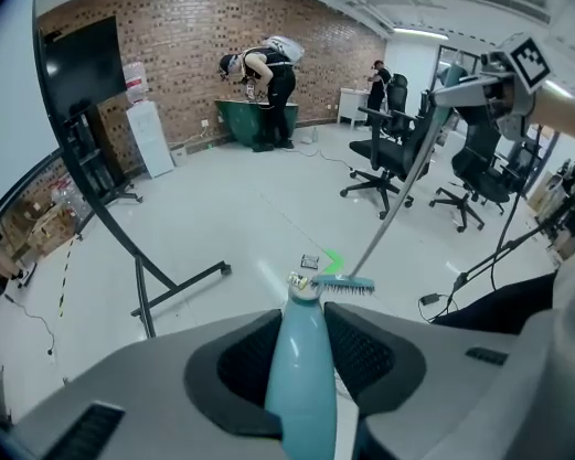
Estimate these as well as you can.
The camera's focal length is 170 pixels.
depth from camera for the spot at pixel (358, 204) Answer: ~125cm
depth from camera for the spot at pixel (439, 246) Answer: ~94cm
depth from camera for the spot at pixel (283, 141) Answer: ~200cm
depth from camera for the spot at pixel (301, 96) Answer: ~238cm
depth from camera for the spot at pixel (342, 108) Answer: ~297cm
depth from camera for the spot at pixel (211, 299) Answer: ~76cm
